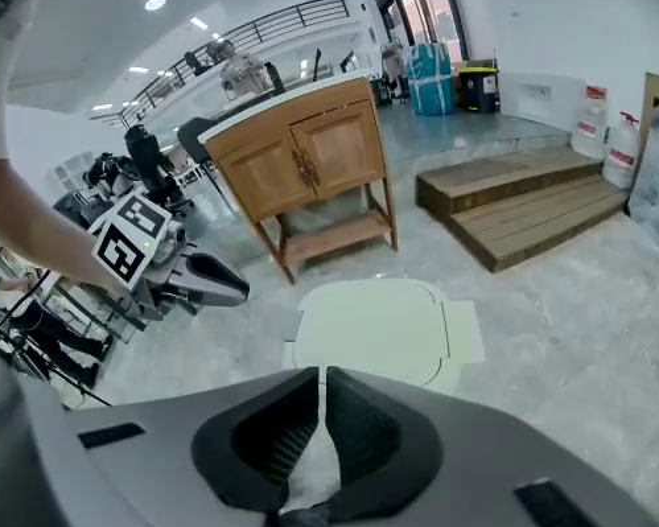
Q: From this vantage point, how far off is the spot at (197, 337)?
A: 96.9 centimeters
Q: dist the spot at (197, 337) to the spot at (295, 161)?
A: 104.2 centimeters
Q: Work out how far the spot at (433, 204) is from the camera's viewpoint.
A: 101.9 centimeters
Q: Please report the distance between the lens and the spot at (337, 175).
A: 69.8 centimeters
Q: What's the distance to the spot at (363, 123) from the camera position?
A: 59.1 centimeters
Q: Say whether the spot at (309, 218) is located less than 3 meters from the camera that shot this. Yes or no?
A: Yes
